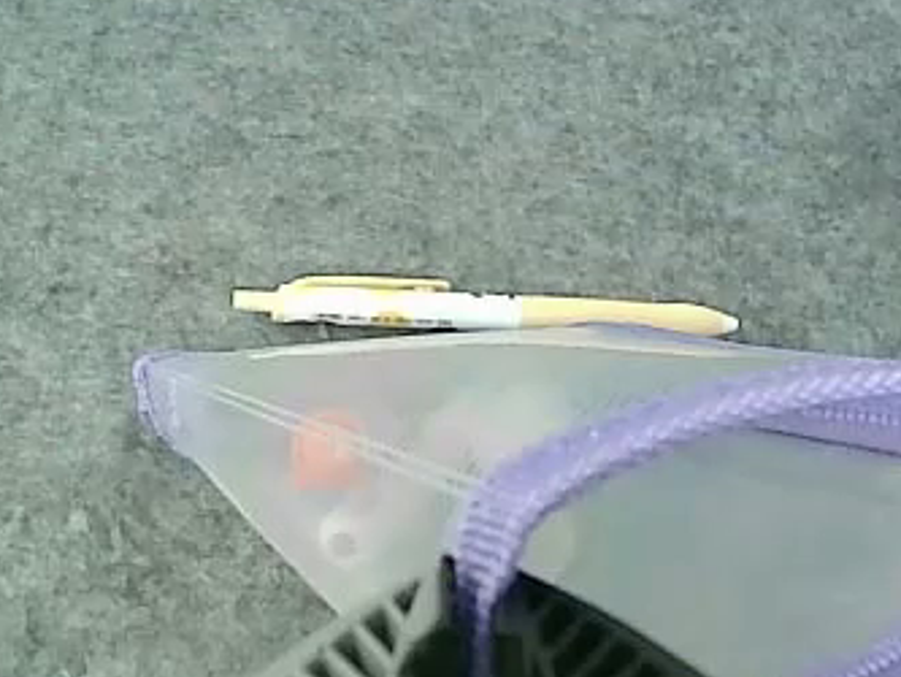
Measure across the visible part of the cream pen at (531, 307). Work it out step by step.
True size ≈ 14.4 cm
Opposite edges: (234, 296), (731, 315)
Size in pixels = √((731 − 234)² + (315 − 296)²) = 497 px
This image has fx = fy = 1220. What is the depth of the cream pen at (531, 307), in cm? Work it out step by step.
Depth = focal length × true size ÷ size in pixels = 1220 × 14.4 ÷ 497 = 35.3 cm
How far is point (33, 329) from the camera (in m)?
0.311
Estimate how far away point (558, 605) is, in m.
0.127
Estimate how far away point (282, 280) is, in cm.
33.5
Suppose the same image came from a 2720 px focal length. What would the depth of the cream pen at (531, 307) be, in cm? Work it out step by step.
Depth = focal length × true size ÷ size in pixels = 2720 × 14.4 ÷ 497 = 78.8 cm
